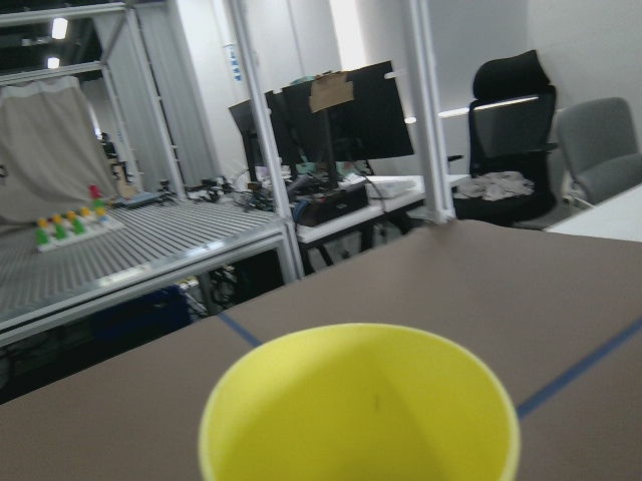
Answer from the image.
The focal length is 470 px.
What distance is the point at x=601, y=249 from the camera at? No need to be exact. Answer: It's about 568mm away.
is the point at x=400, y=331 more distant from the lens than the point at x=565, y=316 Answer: no
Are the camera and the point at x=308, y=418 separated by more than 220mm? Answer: no
